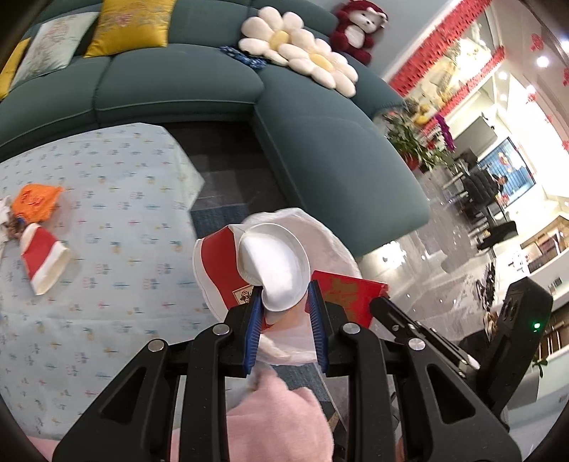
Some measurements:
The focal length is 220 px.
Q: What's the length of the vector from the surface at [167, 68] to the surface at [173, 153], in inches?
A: 22.0 inches.
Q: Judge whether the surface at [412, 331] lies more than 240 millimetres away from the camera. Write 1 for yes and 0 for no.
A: 0
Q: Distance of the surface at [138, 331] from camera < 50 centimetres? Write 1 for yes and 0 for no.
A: 1
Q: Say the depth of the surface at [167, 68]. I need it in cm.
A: 57.4 centimetres.
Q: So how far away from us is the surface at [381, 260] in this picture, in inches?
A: 47.8 inches.
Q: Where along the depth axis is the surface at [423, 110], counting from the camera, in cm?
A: 180.2 centimetres.
